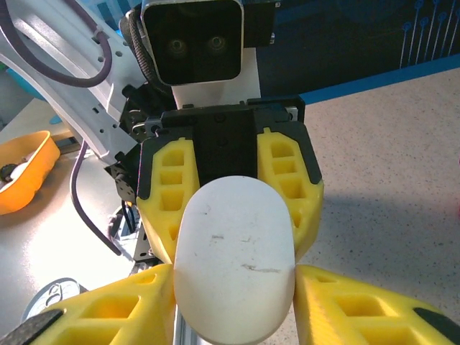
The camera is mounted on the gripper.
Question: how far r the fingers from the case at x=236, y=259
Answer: 0.9 centimetres

